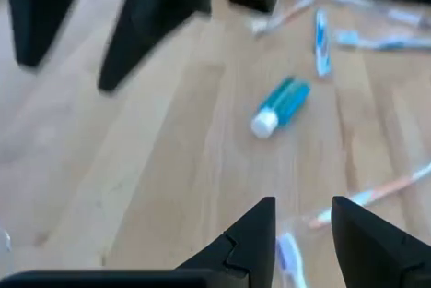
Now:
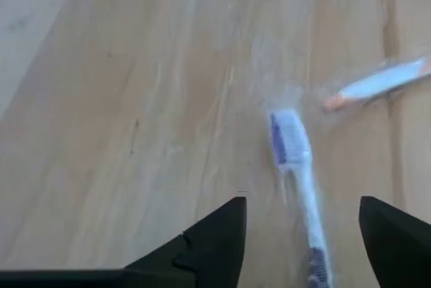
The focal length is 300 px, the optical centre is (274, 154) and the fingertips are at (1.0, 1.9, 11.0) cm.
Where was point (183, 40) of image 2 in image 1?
[216, 190]
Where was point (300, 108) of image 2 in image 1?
[293, 230]
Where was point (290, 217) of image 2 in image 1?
out of view
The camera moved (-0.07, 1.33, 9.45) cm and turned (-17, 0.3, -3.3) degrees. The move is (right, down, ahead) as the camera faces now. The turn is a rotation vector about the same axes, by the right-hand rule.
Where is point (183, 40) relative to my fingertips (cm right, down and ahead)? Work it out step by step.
Match in image 1: (216, 190)
Lens distortion: small
With the camera's turn undone = (216, 190) rotated by (17, -0.3, 3.3) degrees = (214, 97)
Disparity in y = 97 − 40 = 57 px
Pixels from centre = 97 − 154 = -57 px
Depth = (focal length × move down − pixels from centre × move ahead) ÷ disparity = (300 × 1.33 − (-57) × 9.45) ÷ 57 = (399 − (-538.65)) ÷ 57 = 937.65 ÷ 57 = 16.4 cm
Right of the camera = (x − centre x) × depth ÷ focal length = (183 − 274) × 16.4 ÷ 300 = -5.0 cm
Down from the camera = (y − centre y) × depth ÷ focal length = (40 − 154) × 16.4 ÷ 300 = -6.2 cm
Offset = (right, down, depth) − fingertips = (-5.0, -6.2, 16.4) − (1.0, 1.9, 11.0) = (-6.0, -8.1, 5.4) cm
If I closed now, would that point be between the fingertips? no
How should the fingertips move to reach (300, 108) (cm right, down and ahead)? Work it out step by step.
Match in image 1: (293, 230)
Lens distortion: small
With the camera's turn undone = (293, 230) rotated by (17, -0.3, 3.3) degrees = (289, 140)
Disparity in y = 140 − 108 = 32 px
Pixels from centre = 140 − 154 = -14 px
Depth = (focal length × move down − pixels from centre × move ahead) ÷ disparity = (300 × 1.33 − (-14) × 9.45) ÷ 32 = (399 − (-132.3)) ÷ 32 = 531.3 ÷ 32 = 16.6 cm
Right of the camera = (x − centre x) × depth ÷ focal length = (300 − 274) × 16.6 ÷ 300 = 1.4 cm
Down from the camera = (y − centre y) × depth ÷ focal length = (108 − 154) × 16.6 ÷ 300 = -2.5 cm
Offset = (right, down, depth) − fingertips = (1.4, -2.5, 16.6) − (1.0, 1.9, 11.0) = (0.4, -4.4, 5.6) cm
If I closed now, would that point be between the fingertips? no
